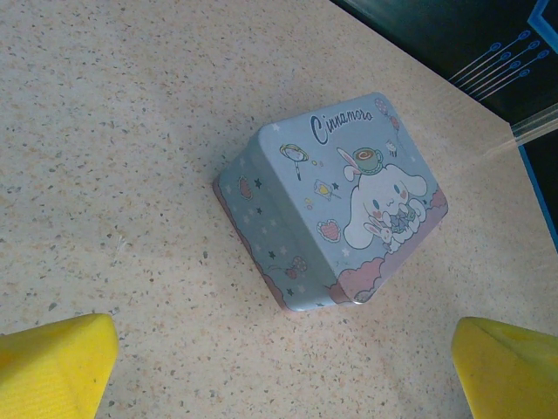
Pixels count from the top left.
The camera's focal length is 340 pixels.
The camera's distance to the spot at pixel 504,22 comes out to 55 cm.
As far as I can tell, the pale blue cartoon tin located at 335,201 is 23 cm from the camera.
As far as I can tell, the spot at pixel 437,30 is 56 cm from the camera.
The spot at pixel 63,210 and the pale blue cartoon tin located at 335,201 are 17 cm apart.
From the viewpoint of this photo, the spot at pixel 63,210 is 20 cm away.
